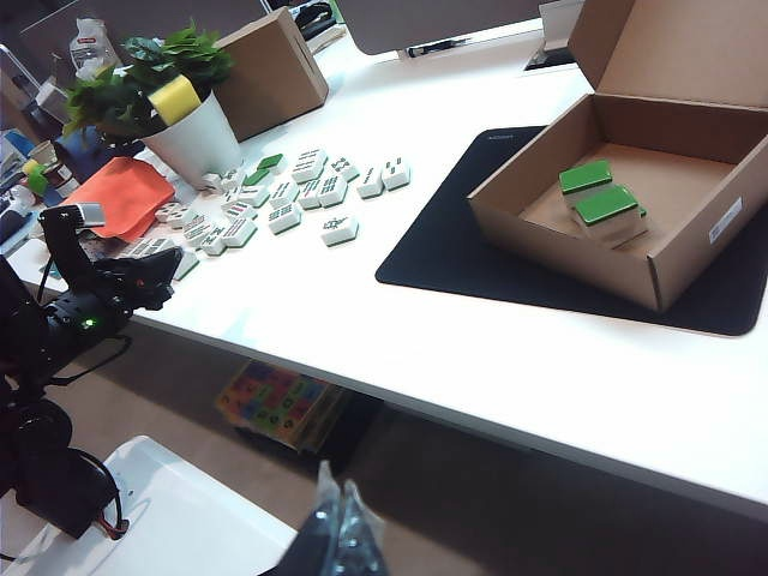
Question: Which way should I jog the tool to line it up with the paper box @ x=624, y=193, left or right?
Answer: right

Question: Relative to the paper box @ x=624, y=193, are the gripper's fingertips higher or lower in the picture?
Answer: lower

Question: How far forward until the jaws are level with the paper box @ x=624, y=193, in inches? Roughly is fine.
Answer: ~15 inches

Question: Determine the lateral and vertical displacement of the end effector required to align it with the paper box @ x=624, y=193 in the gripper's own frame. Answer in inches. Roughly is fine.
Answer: 8 inches right, 4 inches down

